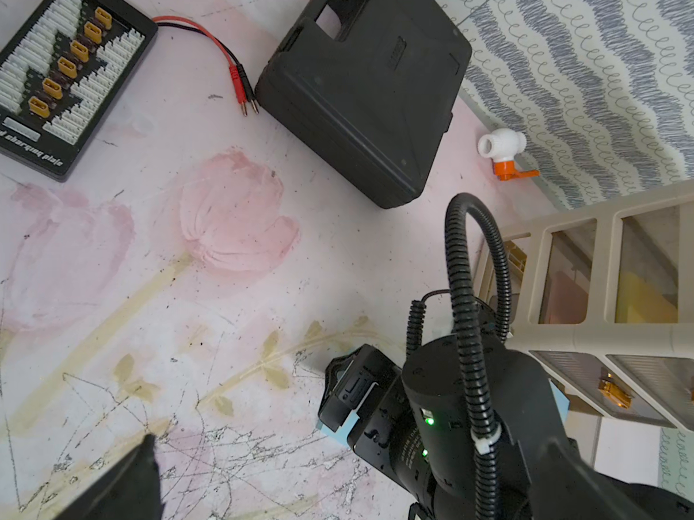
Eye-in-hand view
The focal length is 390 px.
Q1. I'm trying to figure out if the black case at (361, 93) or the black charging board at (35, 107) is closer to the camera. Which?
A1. black charging board

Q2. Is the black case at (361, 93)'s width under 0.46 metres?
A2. Yes

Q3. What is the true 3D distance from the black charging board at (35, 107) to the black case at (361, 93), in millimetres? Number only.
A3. 254

